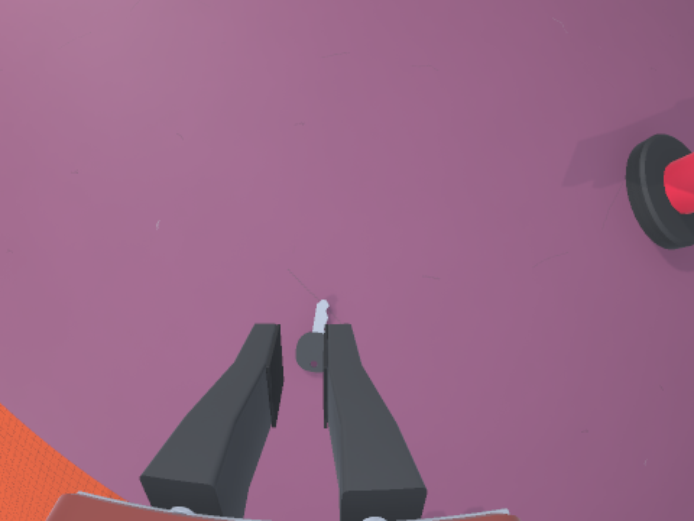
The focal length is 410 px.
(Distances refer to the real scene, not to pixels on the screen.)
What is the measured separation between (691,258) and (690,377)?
3.79 inches

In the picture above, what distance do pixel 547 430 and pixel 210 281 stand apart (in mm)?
233

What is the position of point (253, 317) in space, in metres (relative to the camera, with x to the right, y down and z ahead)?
(-0.053, 0.033, 0.230)

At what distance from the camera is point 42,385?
214mm

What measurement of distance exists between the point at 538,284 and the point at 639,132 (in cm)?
16.8

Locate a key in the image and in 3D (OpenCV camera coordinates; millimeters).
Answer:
[313,342], at (-19, 46, 227)

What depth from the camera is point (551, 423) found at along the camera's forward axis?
23.4 cm

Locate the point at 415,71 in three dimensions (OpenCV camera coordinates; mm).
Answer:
(48, -127, 257)

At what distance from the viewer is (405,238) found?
0.793ft

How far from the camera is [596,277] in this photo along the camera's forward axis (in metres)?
0.25

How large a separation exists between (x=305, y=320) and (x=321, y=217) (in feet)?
0.20

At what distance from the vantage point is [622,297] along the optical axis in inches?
9.75

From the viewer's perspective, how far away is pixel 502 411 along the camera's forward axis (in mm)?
233

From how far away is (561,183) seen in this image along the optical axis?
254 millimetres

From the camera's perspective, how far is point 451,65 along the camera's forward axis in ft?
0.85
